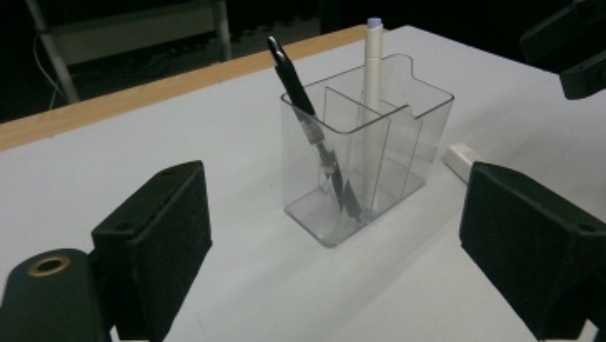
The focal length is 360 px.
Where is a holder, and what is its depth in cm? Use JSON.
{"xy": [353, 169], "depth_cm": 22.9}
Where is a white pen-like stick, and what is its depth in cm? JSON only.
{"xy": [373, 142], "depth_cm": 22.7}
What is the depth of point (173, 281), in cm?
8.5
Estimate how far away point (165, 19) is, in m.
1.611
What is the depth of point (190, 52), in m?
2.167
